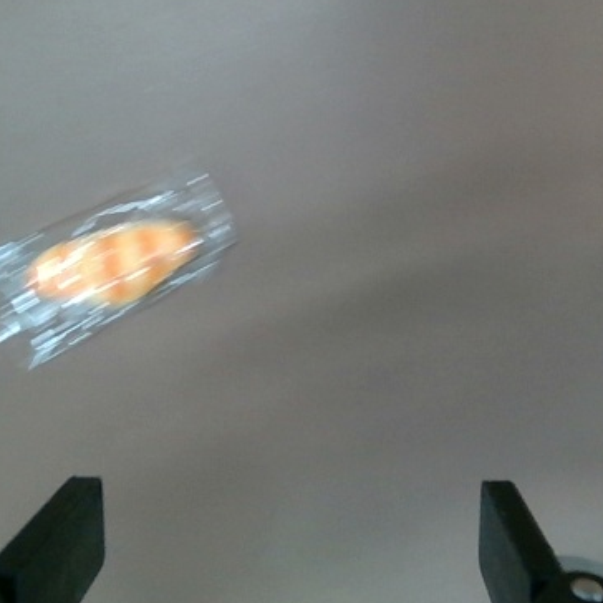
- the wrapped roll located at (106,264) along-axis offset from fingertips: 34.7 centimeters.
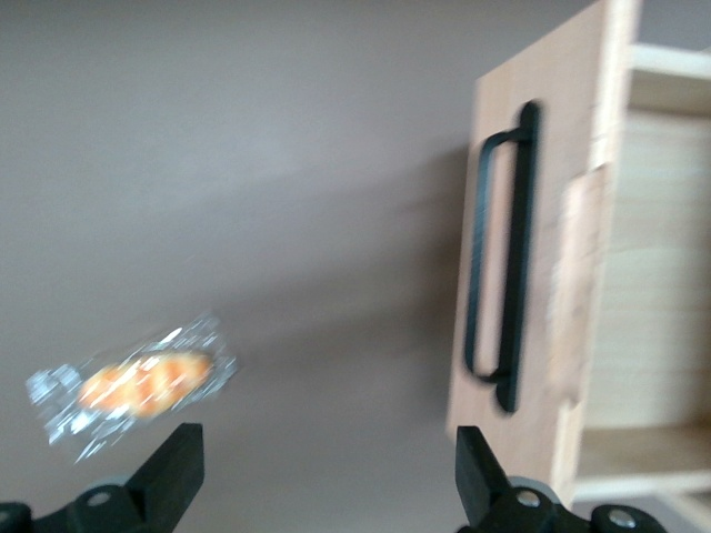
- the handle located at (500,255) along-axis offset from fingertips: 15.1 centimeters.
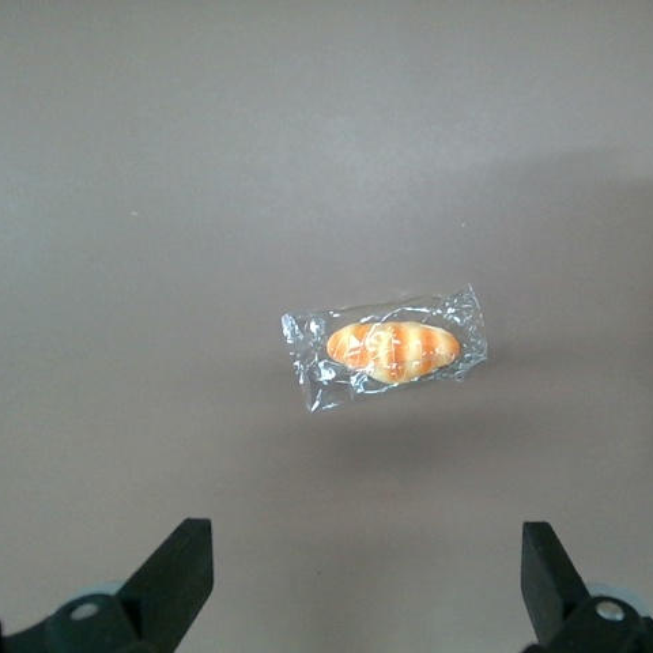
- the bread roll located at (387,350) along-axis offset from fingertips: 36.7 centimeters.
